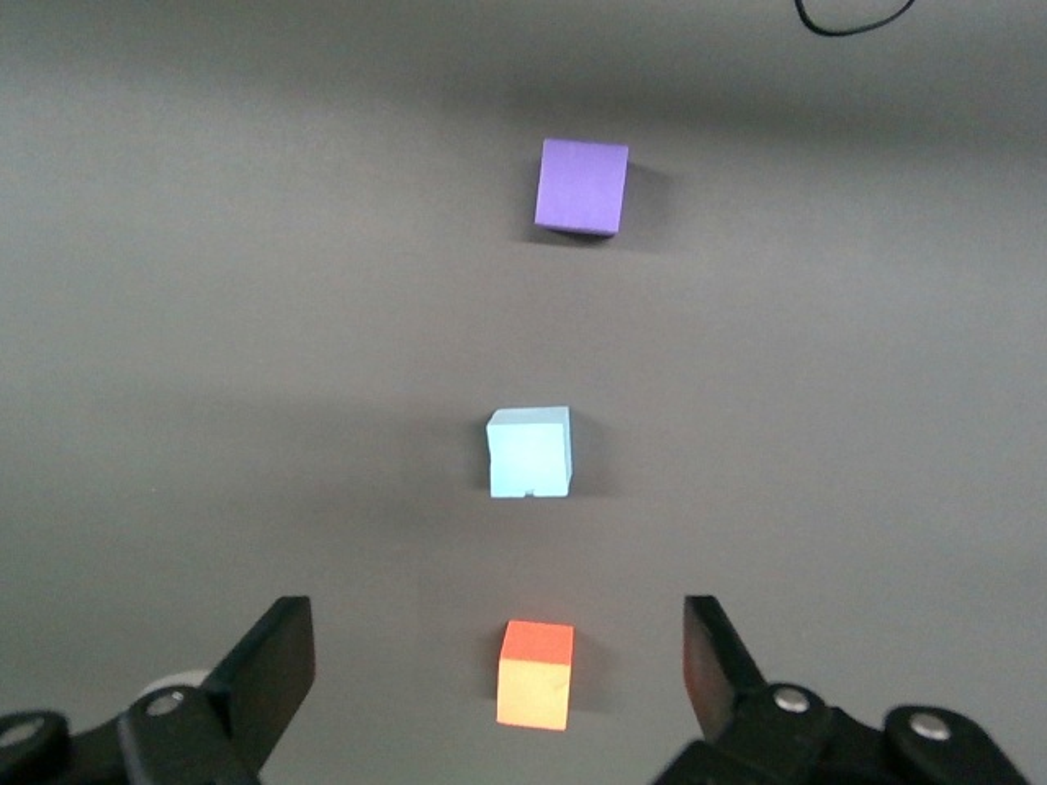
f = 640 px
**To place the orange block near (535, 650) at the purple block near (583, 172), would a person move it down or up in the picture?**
Up

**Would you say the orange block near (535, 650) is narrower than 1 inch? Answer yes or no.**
No

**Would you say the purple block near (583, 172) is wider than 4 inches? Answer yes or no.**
No

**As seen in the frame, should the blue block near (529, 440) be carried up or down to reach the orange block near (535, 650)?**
Down

